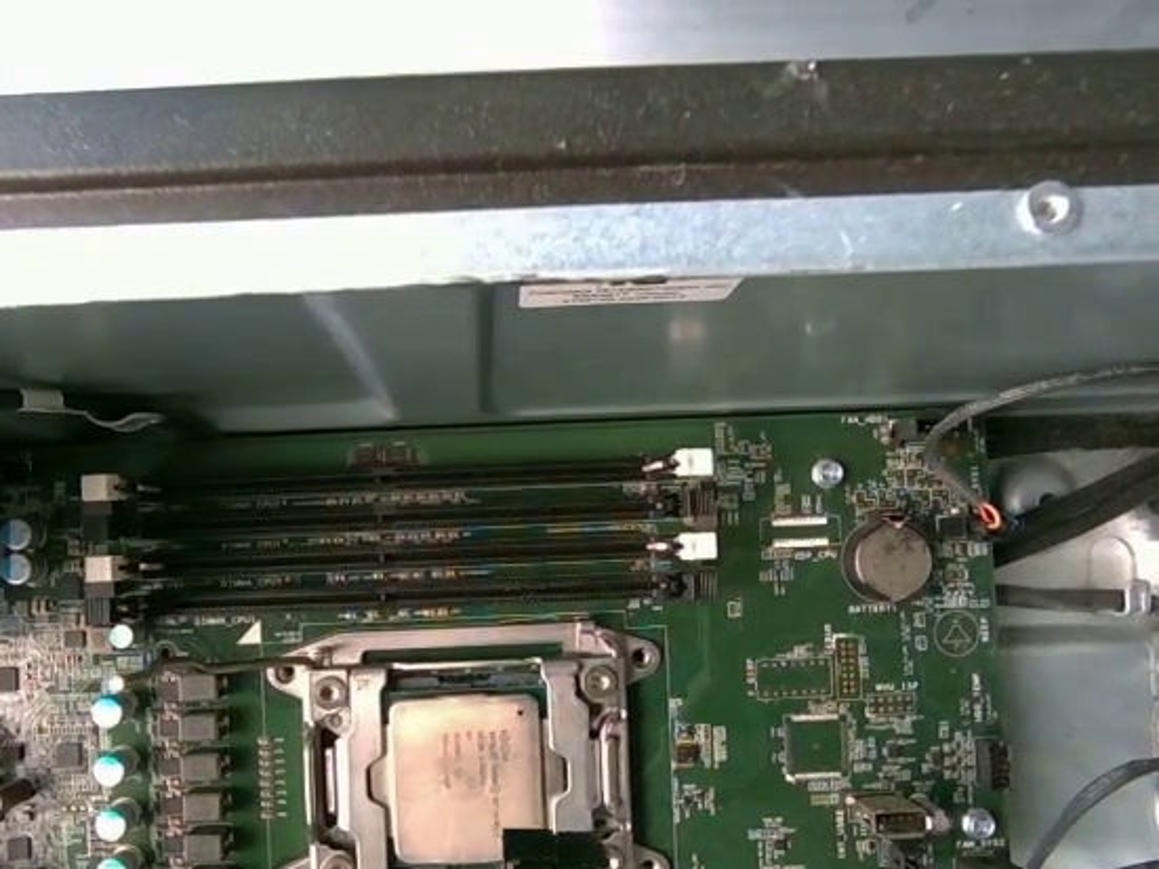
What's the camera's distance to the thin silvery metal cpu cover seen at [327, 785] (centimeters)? 21.5 cm
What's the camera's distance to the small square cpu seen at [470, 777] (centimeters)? 21.1 cm
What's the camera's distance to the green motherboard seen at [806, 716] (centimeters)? 22.0 cm
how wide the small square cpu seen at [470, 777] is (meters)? 0.040 m
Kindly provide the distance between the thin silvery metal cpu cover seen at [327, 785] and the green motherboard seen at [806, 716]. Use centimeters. 12.7 cm
